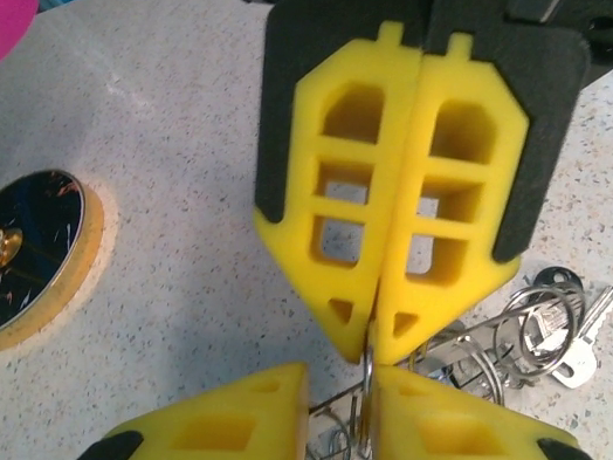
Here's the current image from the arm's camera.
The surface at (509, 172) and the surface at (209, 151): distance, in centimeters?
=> Estimated: 31.5 cm.
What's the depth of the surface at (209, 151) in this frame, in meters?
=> About 0.366 m.
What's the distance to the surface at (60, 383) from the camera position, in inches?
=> Close to 12.2 in.
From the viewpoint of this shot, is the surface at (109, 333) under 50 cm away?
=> Yes.
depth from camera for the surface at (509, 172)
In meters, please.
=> That's 0.076 m.
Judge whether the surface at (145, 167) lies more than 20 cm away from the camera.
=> Yes.
